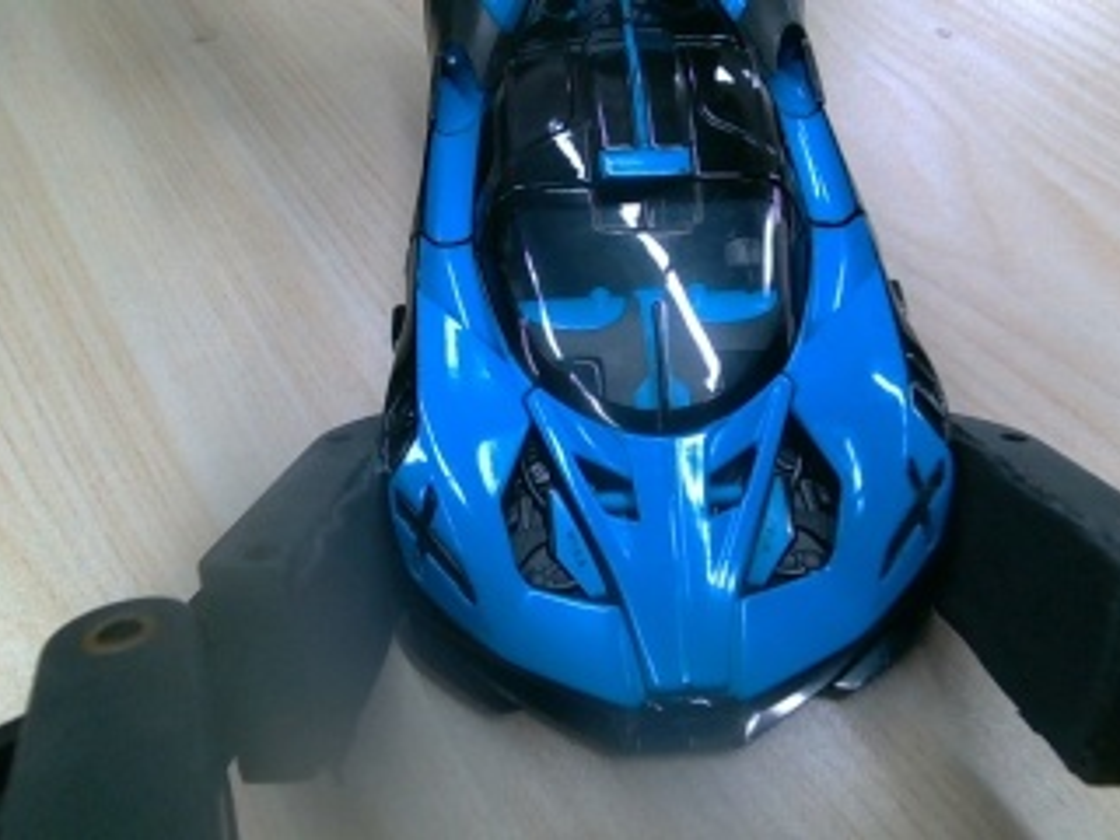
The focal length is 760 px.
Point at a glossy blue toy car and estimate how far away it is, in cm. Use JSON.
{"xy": [666, 449], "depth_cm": 7.8}
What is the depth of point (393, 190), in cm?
14.2
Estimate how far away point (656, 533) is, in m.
0.075
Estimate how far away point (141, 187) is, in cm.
14.3
